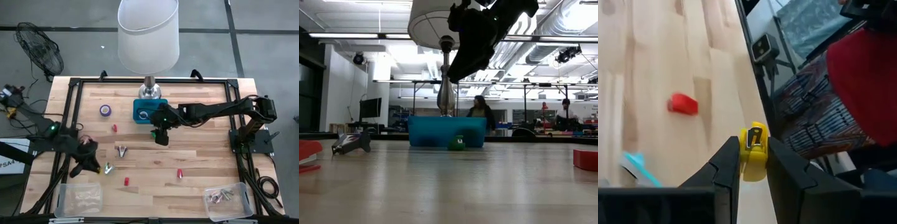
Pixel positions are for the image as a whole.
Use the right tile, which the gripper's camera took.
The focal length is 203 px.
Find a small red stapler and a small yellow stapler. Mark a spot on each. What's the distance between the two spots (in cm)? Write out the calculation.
Small red stapler: at (683, 104), depth ≈ 25.7 cm
Small yellow stapler: at (754, 149), depth ≈ 9.3 cm
Gap in the image plane ≈ 7.7 cm
Depth gap = 25.7 - 9.3 = 16.4 cm
Straight-line distance = √(gap in the image plane² + depth gap²) = √(7.7² + 16.4²) = 18.1 cm
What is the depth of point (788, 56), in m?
2.347
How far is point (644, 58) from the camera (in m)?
0.278
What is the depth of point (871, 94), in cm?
45.5
